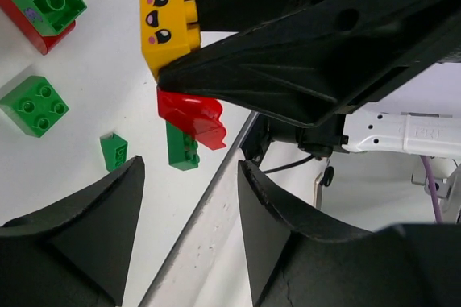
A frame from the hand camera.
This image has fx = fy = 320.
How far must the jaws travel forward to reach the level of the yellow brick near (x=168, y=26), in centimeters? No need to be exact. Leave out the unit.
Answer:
3
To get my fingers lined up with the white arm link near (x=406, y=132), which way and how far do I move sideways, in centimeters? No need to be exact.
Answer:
28 right
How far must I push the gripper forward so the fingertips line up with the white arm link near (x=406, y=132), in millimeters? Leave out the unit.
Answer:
187
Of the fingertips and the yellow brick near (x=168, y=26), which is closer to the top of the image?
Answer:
the yellow brick near (x=168, y=26)
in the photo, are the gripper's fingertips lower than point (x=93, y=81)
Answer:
yes
